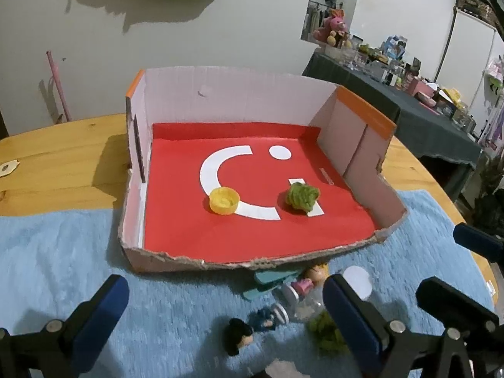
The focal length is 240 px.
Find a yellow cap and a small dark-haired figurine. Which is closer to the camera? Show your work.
Yellow cap: at (223, 198), depth ≈ 24.1 cm
Small dark-haired figurine: at (238, 333), depth ≈ 14.9 cm
Depths: 14.9 < 24.1
Closer: small dark-haired figurine
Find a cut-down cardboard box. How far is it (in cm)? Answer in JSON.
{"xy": [204, 129], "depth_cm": 31.4}
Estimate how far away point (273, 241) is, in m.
0.217
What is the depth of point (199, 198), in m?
0.249
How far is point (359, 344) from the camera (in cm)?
6.7
